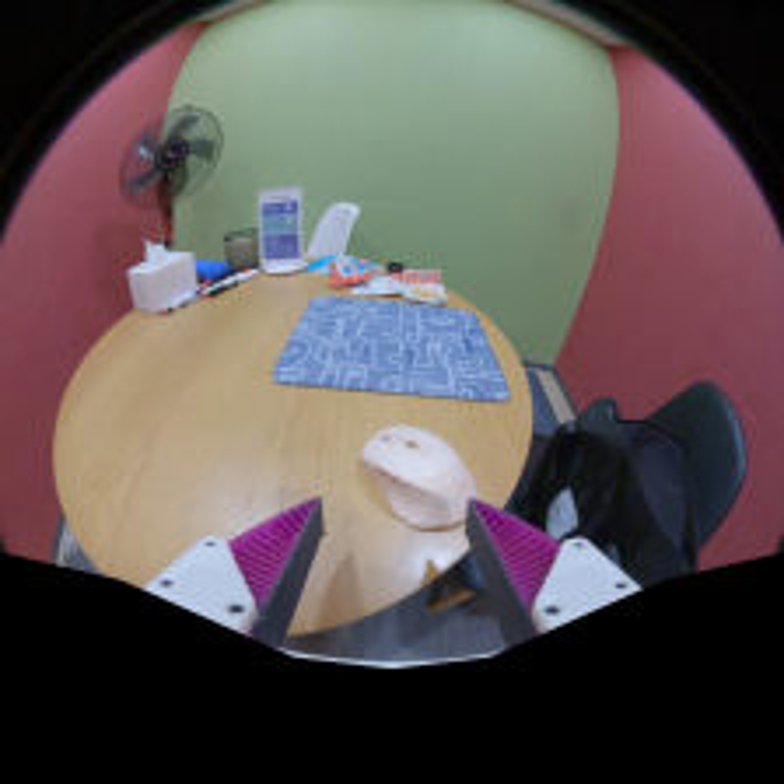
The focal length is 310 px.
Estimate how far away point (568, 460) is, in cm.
46.2
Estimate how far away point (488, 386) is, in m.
0.389
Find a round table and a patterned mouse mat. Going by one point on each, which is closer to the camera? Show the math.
Round table: at (159, 439), depth ≈ 26.2 cm
Patterned mouse mat: at (390, 344), depth ≈ 43.6 cm
Comparison: 26.2 < 43.6
Answer: round table
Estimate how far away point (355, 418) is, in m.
0.327
